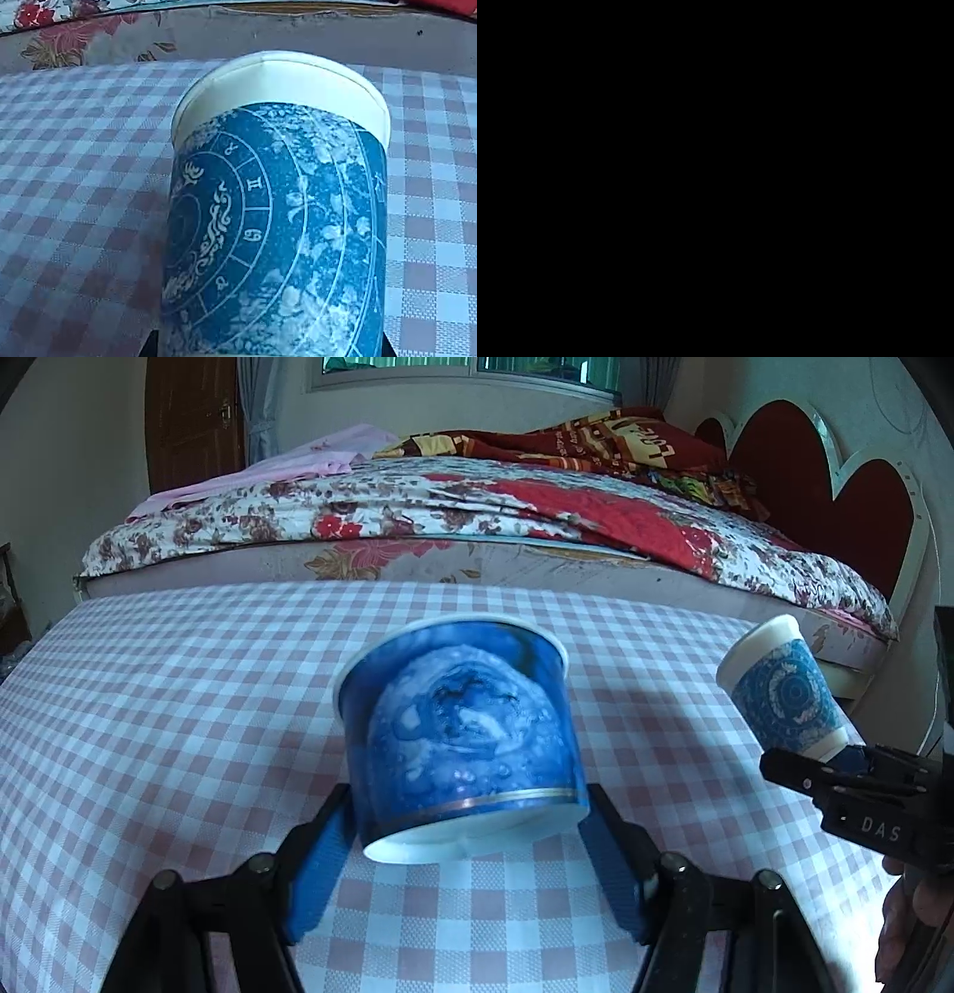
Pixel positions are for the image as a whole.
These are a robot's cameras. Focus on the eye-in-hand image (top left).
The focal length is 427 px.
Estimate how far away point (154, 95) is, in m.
0.305
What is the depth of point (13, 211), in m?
0.234
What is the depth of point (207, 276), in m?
0.085
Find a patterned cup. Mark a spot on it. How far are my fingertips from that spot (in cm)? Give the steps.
Where the fingertips would meet: pixel (267, 350), depth ≈ 12.9 cm
Patterned cup: pixel (274, 239), depth ≈ 8.4 cm
Forward = object depth - fingertip depth = 8.4 - 12.9 = -4.5 cm
Right of the fingertips ≈ 0.1 cm
Down from the fingertips ≈ -3.5 cm
Straight-line distance = sqrt(forward^2 + right^2 + down^2) = sqrt((-4.5)^2 + 0.1^2 + (-3.5)^2) = 5.7 cm
